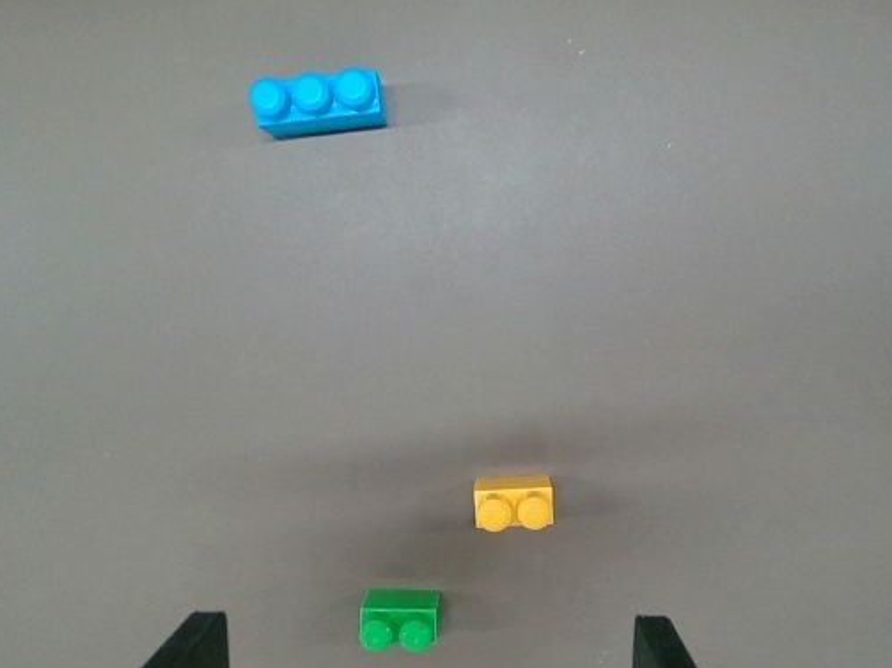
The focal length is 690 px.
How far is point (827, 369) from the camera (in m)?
0.568
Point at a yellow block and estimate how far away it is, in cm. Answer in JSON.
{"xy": [513, 500], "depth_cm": 55.7}
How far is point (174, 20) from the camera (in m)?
0.530
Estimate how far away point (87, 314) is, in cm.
56.6
